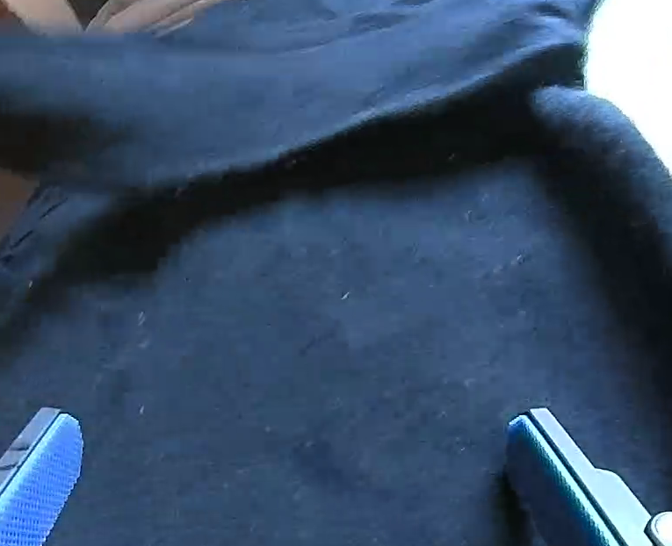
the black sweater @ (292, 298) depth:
0.19 m
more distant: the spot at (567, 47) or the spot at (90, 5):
the spot at (90, 5)
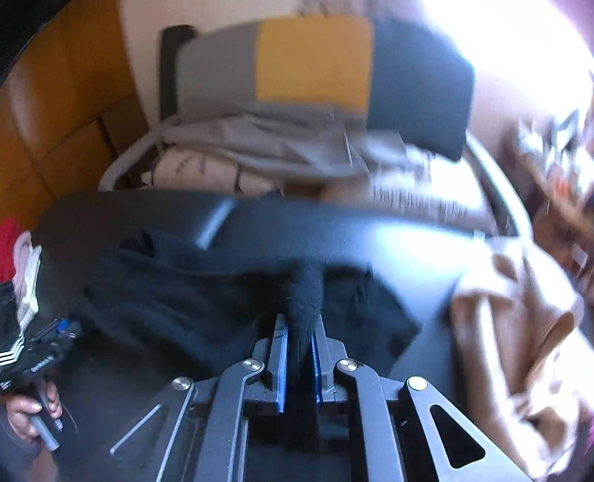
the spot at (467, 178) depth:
0.51 m
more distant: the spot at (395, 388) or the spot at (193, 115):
the spot at (193, 115)
